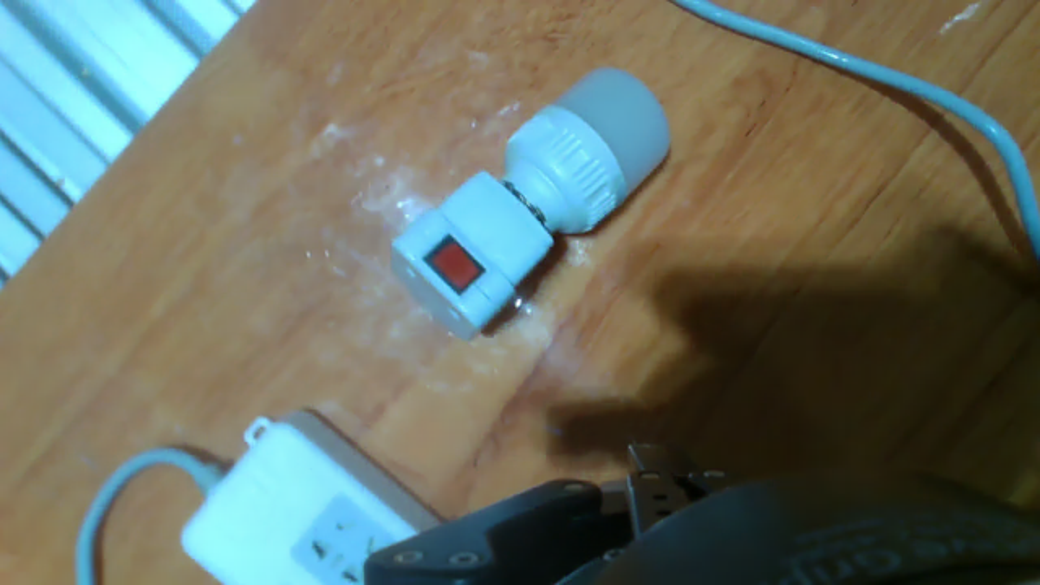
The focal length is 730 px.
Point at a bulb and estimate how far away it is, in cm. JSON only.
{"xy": [587, 148], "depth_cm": 27.4}
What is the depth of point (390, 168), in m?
0.331
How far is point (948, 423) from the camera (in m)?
0.329
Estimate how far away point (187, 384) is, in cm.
33.6
